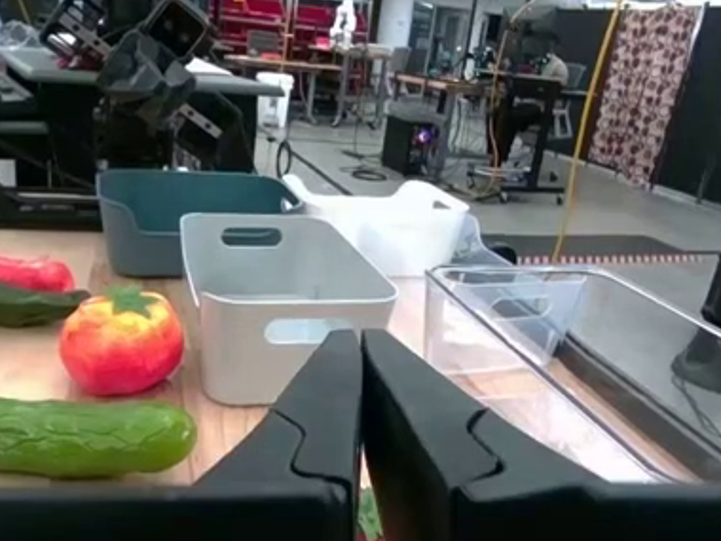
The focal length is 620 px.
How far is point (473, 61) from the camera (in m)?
4.723
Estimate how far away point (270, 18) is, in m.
4.852
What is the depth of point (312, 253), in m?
0.581
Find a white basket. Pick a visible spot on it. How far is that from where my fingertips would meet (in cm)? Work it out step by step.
Where the fingertips would meet: pixel (358, 357), depth ≈ 10.9 cm
White basket: pixel (257, 319), depth ≈ 39.1 cm
Ahead = object depth − fingertip depth = 39.1 − 10.9 = 28.2 cm
Right of the fingertips ≈ -3.6 cm
Down from the fingertips ≈ 2.4 cm
Distance = √(ahead² + right² + down²) = √(28.2² + (-3.6)² + 2.4²) = 28.5 cm
